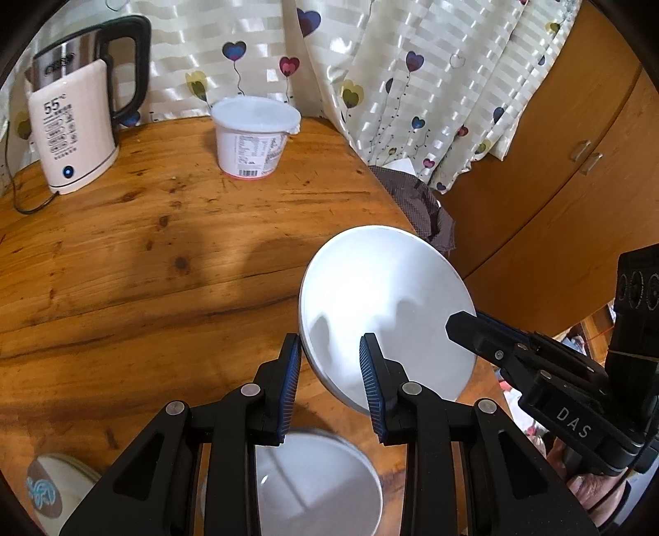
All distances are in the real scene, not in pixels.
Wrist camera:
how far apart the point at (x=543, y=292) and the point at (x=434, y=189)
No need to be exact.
0.60 meters.

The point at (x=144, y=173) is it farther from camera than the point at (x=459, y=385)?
Yes.

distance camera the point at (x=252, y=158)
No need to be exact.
0.29 meters.

